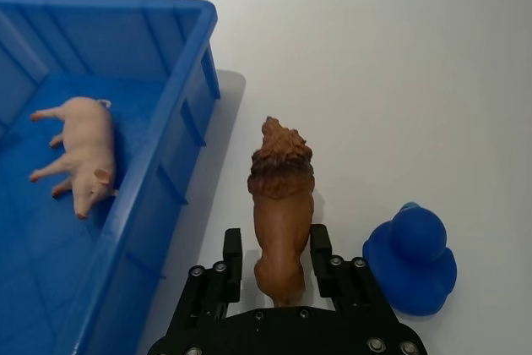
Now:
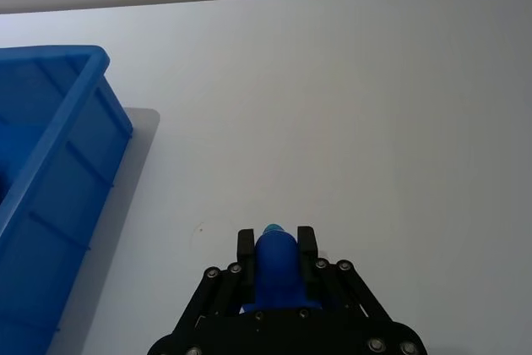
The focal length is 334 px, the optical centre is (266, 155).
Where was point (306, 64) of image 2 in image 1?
[394, 43]
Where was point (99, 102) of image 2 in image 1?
[204, 60]
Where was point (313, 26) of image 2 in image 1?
[401, 4]
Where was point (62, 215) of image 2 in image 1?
[173, 169]
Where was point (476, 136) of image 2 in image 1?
out of view
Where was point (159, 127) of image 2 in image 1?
[245, 91]
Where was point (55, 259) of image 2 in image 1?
[165, 210]
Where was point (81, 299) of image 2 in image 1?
[181, 251]
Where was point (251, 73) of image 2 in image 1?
[337, 46]
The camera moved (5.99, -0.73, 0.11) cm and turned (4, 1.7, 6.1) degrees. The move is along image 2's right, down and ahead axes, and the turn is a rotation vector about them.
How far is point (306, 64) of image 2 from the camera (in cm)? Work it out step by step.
Same point in image 1: (394, 43)
Lens distortion: small
With the camera's turn undone = (394, 43) rotated by (-4, -1.7, -6.1) degrees = (369, 57)
Parallax in x = 369 − 306 = 63 px
Pixels from centre = 369 − 266 = 103 px
Depth = (focal length × move right − pixels from centre × move ahead) / parallax = (334 × 5.99 − 103 × 0.11) / 63 = (2000.66 − 11.33) / 63 = 1989.33 / 63 = 31.6 cm
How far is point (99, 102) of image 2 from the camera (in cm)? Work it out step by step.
Same point in image 1: (204, 60)
Lens distortion: small
With the camera's turn undone = (204, 60) rotated by (-4, -1.7, -6.1) degrees = (186, 92)
Parallax in x = 186 − 99 = 87 px
Pixels from centre = 186 − 266 = -80 px
Depth = (focal length × move right − pixels from centre × move ahead) / parallax = (334 × 5.99 − (-80) × 0.11) / 87 = (2000.66 − (-8.8)) / 87 = 2009.46 / 87 = 23.1 cm
